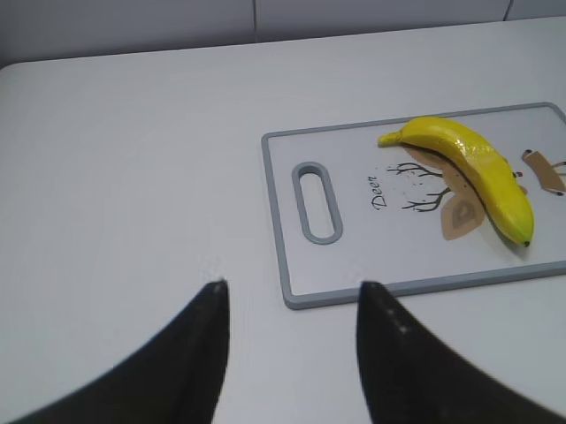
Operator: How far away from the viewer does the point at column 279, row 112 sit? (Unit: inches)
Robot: That's 22.0 inches.
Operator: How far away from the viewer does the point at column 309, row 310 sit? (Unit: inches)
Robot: That's 14.9 inches.
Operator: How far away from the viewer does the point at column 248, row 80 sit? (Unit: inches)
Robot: That's 24.0 inches.
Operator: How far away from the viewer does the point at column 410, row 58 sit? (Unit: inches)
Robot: That's 24.5 inches.
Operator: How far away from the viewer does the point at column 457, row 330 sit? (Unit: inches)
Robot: That's 14.1 inches.
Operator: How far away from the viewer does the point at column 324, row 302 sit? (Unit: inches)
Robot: That's 14.9 inches.
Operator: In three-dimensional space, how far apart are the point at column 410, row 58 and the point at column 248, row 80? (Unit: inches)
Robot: Close to 9.2 inches.
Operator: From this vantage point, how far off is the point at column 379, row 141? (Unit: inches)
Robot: Approximately 19.6 inches.
